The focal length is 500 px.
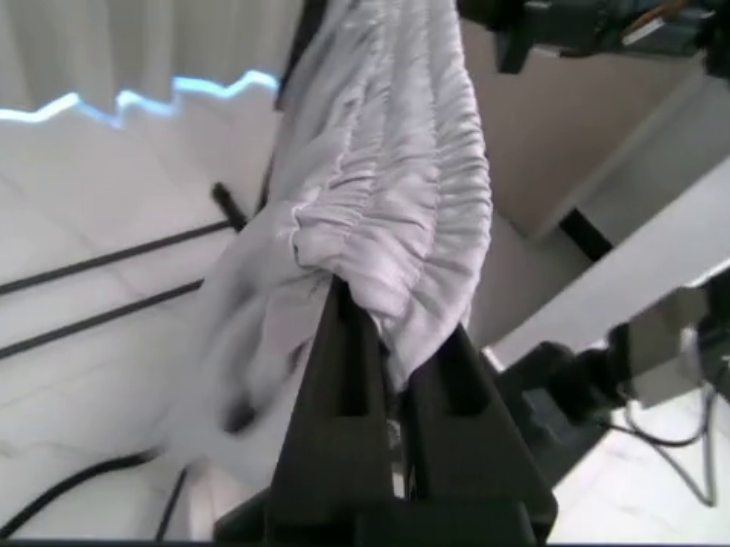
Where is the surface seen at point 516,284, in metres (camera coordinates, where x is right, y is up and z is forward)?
(0.475, -0.037, 1.581)

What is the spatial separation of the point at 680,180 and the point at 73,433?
176.3 cm

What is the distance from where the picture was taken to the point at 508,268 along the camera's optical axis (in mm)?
1613

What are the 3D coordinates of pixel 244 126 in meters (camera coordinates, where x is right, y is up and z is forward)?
(-0.384, 0.466, 1.549)

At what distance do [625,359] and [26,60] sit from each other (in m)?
1.41

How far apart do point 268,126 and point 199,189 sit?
37.0 cm

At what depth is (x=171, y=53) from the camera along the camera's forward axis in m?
1.33

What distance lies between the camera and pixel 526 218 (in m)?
1.70

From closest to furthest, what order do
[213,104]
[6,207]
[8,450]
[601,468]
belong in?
1. [8,450]
2. [6,207]
3. [601,468]
4. [213,104]

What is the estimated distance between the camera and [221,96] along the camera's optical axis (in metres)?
1.58

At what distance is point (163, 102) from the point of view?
4.726 ft

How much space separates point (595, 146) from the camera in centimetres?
148.1

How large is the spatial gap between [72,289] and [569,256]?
1549 mm

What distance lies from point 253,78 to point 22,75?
0.71 metres

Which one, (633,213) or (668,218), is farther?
(633,213)

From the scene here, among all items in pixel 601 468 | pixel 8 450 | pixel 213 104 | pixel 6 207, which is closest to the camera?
pixel 8 450

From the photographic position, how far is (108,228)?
117.4cm

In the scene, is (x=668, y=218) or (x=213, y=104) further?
(x=213, y=104)

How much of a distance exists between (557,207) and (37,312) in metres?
1.48

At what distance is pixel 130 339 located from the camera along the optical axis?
3.416ft

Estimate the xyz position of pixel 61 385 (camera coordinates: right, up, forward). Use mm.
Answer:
(-603, -223, 940)

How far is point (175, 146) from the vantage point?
1399 mm
